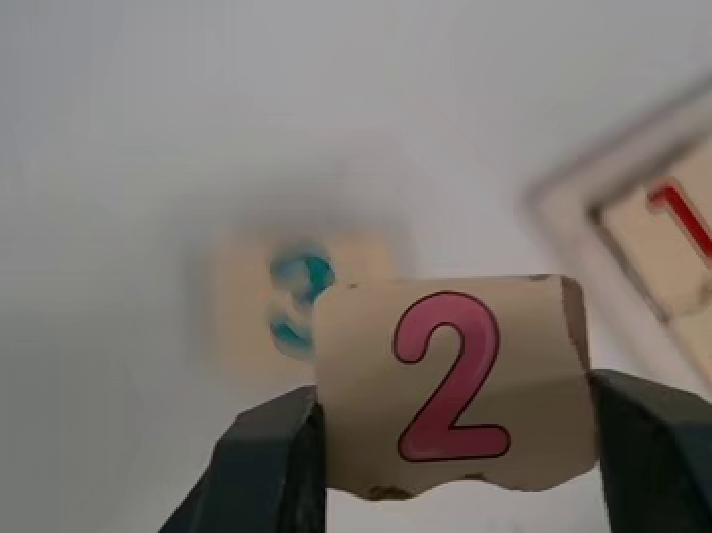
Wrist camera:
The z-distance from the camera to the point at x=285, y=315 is 6.1 in.
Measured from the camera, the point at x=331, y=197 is 6.6 in away.
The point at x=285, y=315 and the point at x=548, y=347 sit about 2.8 in from each other.
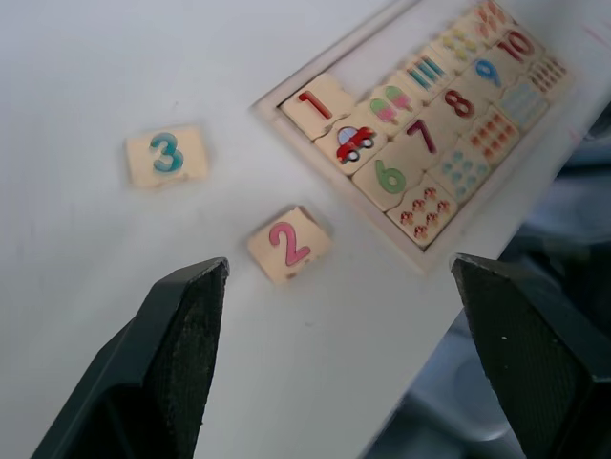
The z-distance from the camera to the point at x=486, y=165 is 8.7 in.
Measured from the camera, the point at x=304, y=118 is 8.0 in away.
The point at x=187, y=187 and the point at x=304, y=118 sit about 2.8 in from each other.
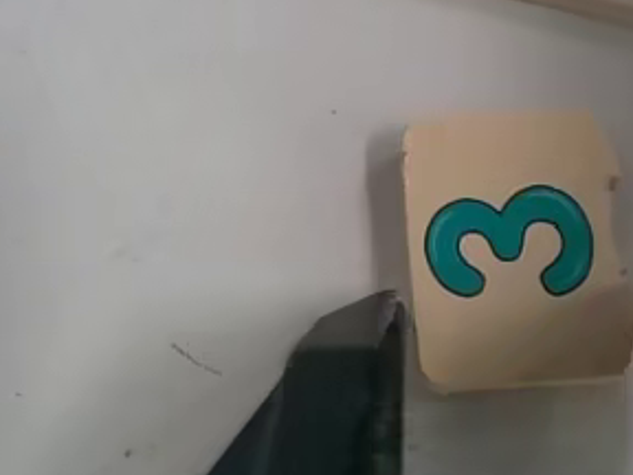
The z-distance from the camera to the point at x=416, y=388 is 4.1 in.
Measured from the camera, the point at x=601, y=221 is 4.0 in away.
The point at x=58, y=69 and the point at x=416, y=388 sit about 2.5 in from each other.
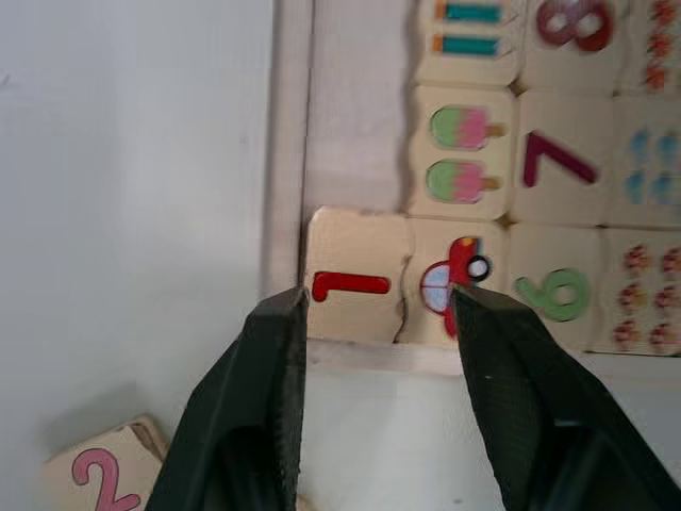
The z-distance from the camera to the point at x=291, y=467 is 2.7 in.
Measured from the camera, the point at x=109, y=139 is 4.4 in away.
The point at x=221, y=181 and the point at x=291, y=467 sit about 3.0 in from each other.
